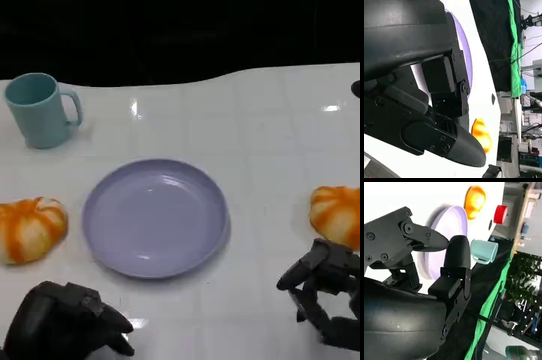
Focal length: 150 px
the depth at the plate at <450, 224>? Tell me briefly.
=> That's 15.2 inches.
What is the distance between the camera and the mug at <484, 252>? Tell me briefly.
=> Looks like 22.2 inches.
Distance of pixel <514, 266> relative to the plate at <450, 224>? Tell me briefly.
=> Somewhere around 159.6 inches.
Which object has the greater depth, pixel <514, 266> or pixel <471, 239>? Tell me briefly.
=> The farther one is pixel <514, 266>.
